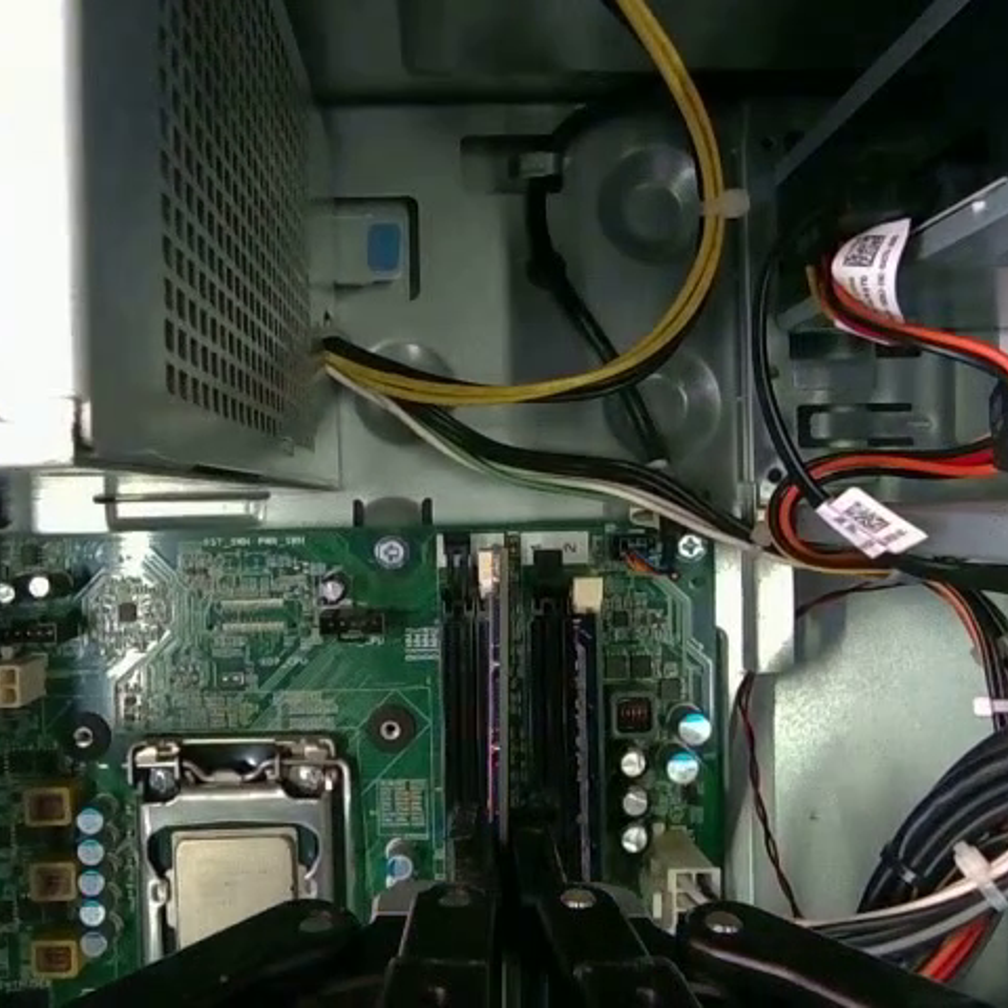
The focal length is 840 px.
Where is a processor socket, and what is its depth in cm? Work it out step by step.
Position in the image: (244, 817)
Opposite edges: (141, 851), (346, 834)
Apparent size = √((346 − 141)² + (851 − 834)²) = 206 px
Physical size ≈ 4.9 cm
Depth = focal length × physical size / apparent size = 840 × 4.9 / 206 = 20.0 cm
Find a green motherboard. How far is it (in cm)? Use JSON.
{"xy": [34, 725], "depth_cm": 20.2}
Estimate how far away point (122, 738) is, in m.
0.203
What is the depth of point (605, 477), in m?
0.200
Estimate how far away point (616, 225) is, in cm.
21.2
